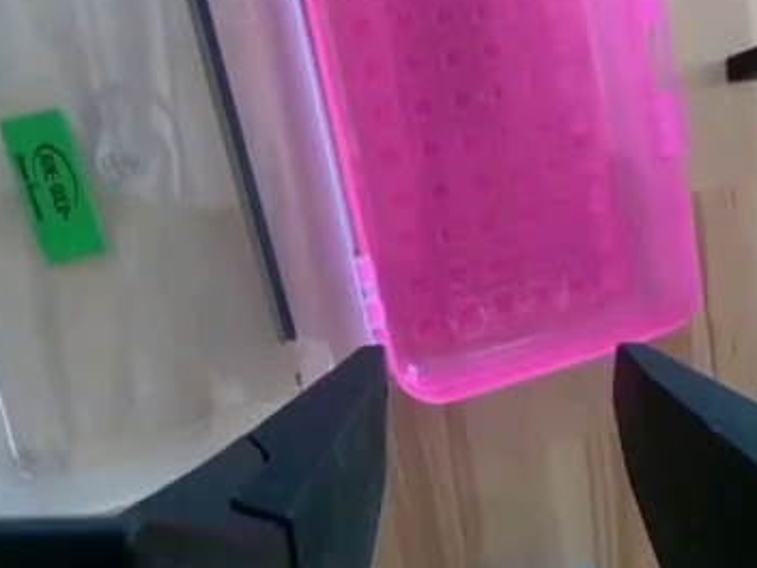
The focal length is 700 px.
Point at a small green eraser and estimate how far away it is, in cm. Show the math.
Position in the image: (37, 134)
Opposite edges: (30, 114), (79, 259)
Size in pixels = √((79 - 30)² + (259 - 114)²) = 153 px
True size ≈ 5.0 cm
Depth = focal length · true size / size in pixels = 700 · 5.0 / 153 = 22.9 cm
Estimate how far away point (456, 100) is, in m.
0.282
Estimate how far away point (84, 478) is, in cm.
24.1
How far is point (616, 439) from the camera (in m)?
0.311
